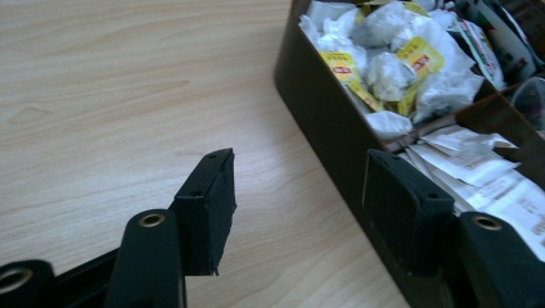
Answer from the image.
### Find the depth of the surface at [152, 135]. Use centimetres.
The surface at [152, 135] sits about 18.7 cm away.

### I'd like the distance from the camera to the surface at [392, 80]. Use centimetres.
Somewhere near 18.1 cm.

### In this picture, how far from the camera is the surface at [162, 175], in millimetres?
That's 177 mm.

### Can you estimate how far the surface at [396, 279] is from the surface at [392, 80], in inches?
5.0 in or so.

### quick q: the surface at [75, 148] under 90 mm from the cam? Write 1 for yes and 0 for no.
0

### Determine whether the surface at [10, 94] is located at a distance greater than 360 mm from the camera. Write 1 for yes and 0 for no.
0

